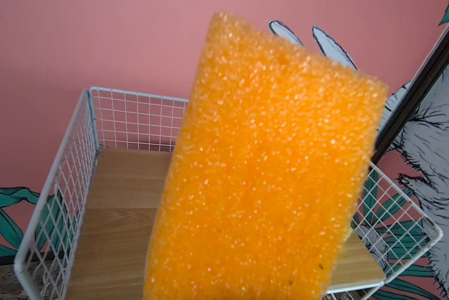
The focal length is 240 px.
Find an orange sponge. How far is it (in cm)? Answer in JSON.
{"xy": [268, 170], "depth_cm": 7.3}
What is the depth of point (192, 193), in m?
0.072
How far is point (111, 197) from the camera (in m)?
0.244
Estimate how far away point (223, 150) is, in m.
0.072
